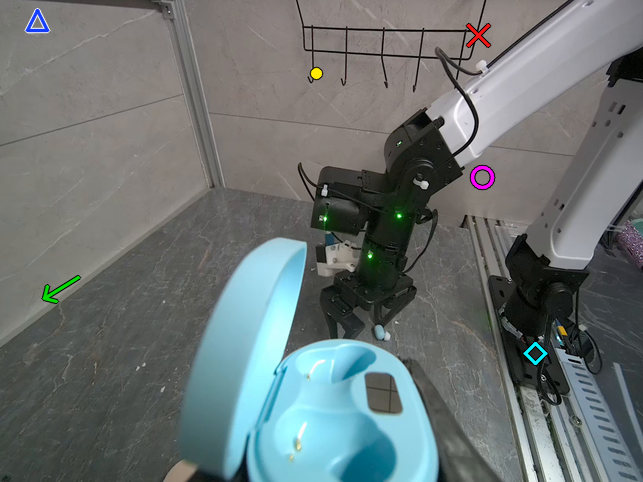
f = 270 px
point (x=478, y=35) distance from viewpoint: 0.471 m
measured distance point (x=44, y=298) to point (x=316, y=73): 0.648 m
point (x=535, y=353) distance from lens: 0.378 m
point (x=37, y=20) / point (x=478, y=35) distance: 0.726 m
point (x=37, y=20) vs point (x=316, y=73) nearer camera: point (x=37, y=20)
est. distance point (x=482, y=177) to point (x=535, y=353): 0.389 m
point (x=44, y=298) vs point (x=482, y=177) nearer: point (x=44, y=298)
